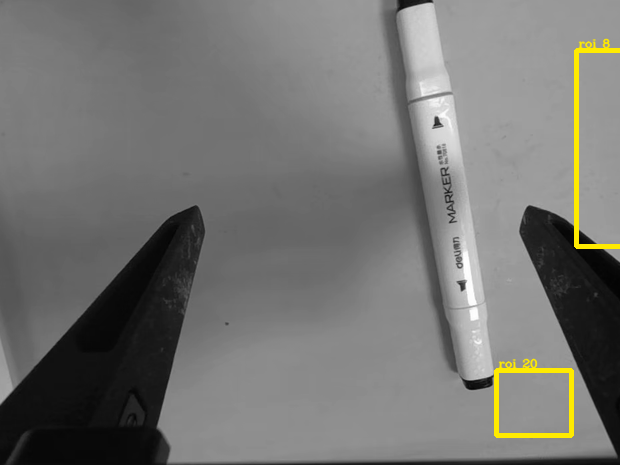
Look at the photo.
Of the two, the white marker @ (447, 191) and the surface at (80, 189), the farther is the surface at (80, 189).
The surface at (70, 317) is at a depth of 19.0 centimetres.
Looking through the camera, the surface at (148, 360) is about 8.4 centimetres away.
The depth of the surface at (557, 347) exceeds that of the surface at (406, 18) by 2.9 centimetres.
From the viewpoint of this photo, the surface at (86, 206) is 18.2 centimetres away.
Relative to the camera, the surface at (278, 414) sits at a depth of 19.1 centimetres.
